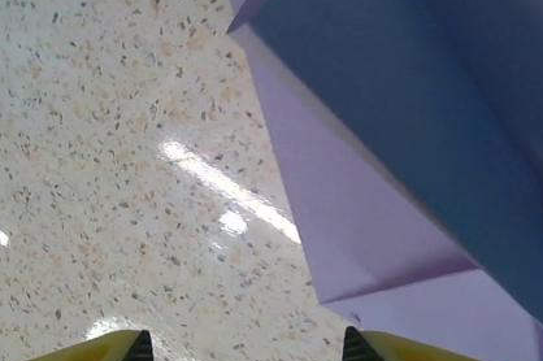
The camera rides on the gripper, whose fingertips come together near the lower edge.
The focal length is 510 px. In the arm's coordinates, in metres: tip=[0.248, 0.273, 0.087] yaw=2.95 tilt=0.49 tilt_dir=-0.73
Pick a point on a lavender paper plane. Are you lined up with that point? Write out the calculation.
Lavender paper plane: at (456, 86)
Where the gripper would land: (348, 227)
Error right in the image ≈ 0.029 m
Error up in the image ≈ 0.046 m
Image right, in the arm's axes = (cos(yaw), sin(yaw)) = (cos(2.95), sin(2.95)) = (-0.982, 0.190)
Image up, in the arm's axes = (-sin(yaw), cos(yaw)) = (-0.190, -0.982)
Move = error right · image right + error up · image up = 0.029 · (-0.982, 0.190) + 0.046 · (-0.190, -0.982) = (-0.037, -0.040) m
Target = tip + move = (0.248, 0.273) + (-0.037, -0.040) = (0.211, 0.233) m
Length of the move = √((-0.037)² + (-0.040)²) = 0.054 m
Lined up (within 0.02 m)? 0.054 ≥ 0.02, so no
